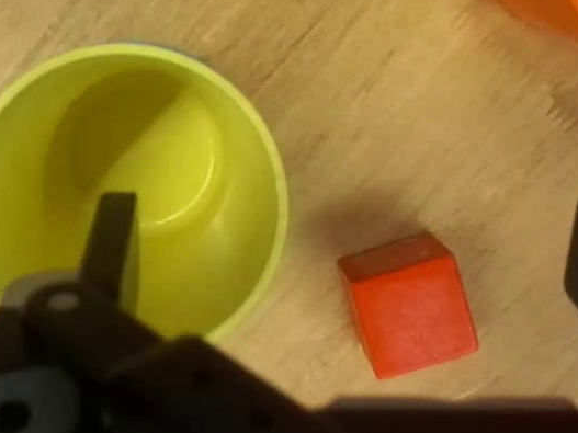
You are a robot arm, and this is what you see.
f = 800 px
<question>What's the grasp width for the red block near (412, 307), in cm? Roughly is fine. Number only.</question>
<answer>4</answer>
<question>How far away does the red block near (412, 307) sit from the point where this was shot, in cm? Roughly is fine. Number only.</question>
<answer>27</answer>
